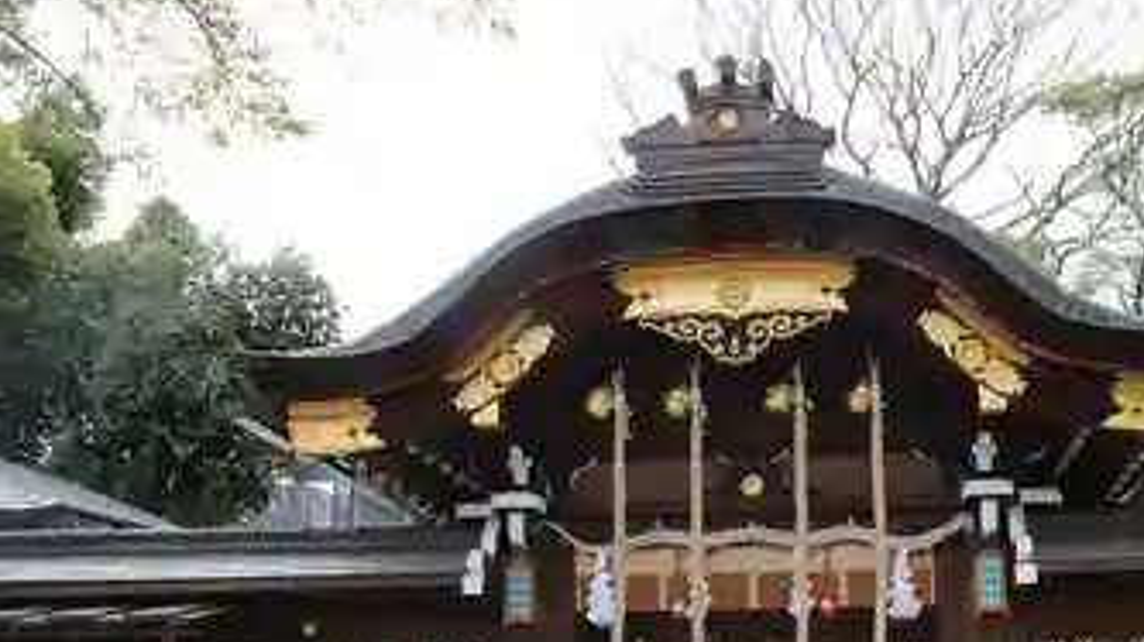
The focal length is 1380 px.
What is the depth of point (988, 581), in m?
7.883
